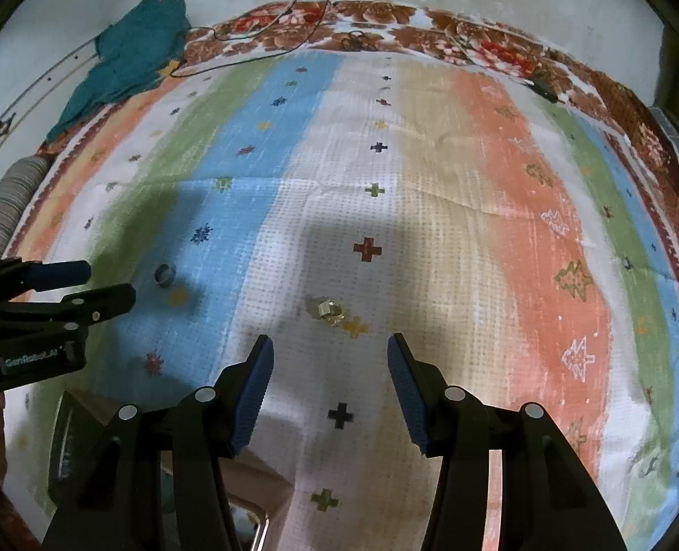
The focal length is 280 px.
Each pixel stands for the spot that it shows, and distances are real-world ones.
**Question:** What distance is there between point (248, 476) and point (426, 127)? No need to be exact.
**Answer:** around 36 cm

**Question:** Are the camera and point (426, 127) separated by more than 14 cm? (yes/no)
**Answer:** yes

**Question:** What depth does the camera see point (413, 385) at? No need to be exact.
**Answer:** around 9 cm

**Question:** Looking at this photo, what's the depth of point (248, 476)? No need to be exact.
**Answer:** around 13 cm

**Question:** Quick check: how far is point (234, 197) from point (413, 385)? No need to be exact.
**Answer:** around 22 cm

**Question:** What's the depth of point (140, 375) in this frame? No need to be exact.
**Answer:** around 16 cm

